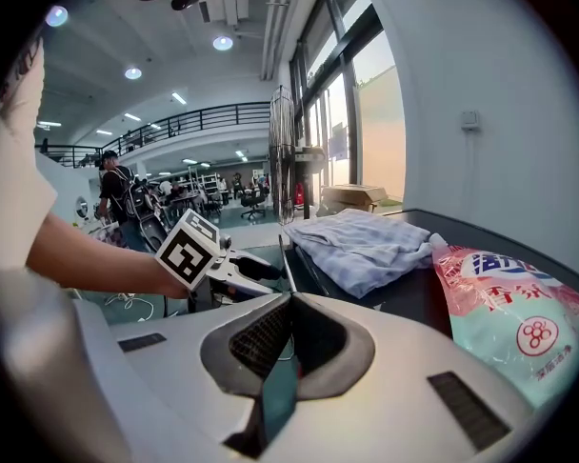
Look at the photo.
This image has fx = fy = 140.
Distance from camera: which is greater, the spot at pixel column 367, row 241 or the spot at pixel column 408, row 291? The spot at pixel column 367, row 241.
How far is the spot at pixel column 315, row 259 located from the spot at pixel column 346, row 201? Approx. 118.8 centimeters.
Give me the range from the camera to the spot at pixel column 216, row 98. Approx. 331.3 centimeters.
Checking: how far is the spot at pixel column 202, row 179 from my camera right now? Approx. 417.9 centimeters.
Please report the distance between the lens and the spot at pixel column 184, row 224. Approx. 14.7 centimeters.
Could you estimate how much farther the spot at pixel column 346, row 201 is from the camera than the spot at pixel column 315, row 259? Approx. 104.0 centimeters.
